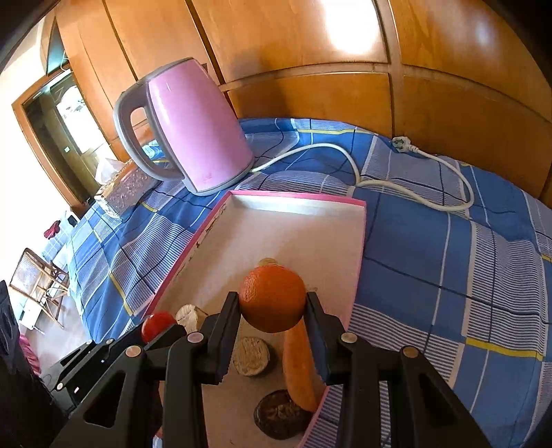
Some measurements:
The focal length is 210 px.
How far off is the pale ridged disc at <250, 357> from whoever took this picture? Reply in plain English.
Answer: Roughly 14.6 cm.
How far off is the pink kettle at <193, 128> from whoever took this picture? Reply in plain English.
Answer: Roughly 27.6 cm.
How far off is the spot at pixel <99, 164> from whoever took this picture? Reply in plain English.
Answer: Roughly 38.2 cm.
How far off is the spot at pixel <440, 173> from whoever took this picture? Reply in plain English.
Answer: Roughly 24.1 cm.
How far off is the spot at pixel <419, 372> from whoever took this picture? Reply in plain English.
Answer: Roughly 5.0 cm.
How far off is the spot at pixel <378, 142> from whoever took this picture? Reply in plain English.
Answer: Roughly 30.7 cm.
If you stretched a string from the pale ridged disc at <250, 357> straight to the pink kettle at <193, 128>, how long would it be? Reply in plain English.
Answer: The distance is about 31.0 cm.
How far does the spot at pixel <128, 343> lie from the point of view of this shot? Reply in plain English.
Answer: Estimated at 12.0 cm.
